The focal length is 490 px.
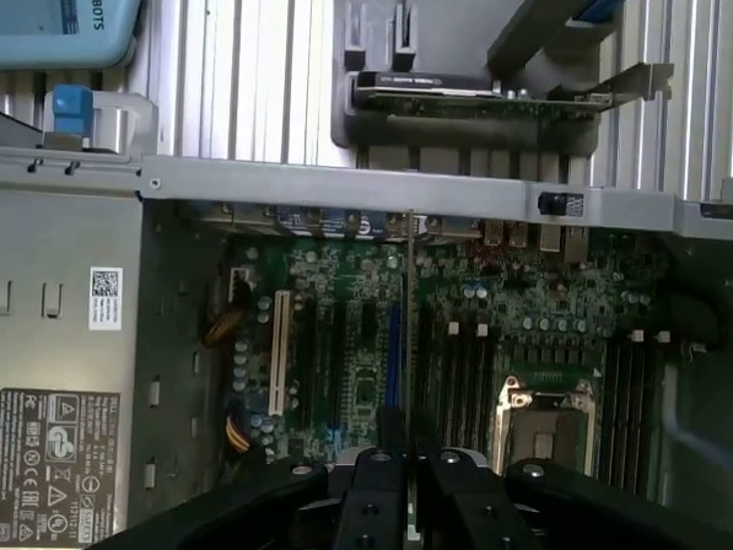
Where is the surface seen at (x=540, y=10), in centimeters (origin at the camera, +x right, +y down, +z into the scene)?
(10.3, -15.6, 28.1)

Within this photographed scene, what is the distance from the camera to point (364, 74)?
11.59 inches

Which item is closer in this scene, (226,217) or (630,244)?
(226,217)

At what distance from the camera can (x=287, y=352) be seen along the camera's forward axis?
346mm

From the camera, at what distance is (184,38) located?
358 mm

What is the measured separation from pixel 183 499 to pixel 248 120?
0.260 meters

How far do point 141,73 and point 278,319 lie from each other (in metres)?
0.211

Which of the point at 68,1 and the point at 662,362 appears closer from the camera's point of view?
the point at 68,1

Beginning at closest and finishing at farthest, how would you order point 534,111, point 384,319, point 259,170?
point 259,170 < point 534,111 < point 384,319

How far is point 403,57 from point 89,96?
21.9 cm

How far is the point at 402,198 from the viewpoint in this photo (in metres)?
0.198

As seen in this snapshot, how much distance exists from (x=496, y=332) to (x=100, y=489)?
0.825 ft

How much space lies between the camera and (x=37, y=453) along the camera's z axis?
0.195m

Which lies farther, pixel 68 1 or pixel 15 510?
pixel 68 1

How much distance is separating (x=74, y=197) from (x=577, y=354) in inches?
13.05

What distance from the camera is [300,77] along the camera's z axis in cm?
36.5

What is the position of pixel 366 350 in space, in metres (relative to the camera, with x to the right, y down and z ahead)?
(0.000, 0.055, 0.352)

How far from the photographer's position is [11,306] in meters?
0.193

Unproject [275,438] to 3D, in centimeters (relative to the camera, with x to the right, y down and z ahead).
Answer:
(-6.6, 11.8, 34.9)

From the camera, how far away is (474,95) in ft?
0.956

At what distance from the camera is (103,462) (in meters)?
0.197

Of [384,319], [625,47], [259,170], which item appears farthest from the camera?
[625,47]

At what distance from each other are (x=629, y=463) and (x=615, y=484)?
0.019 meters
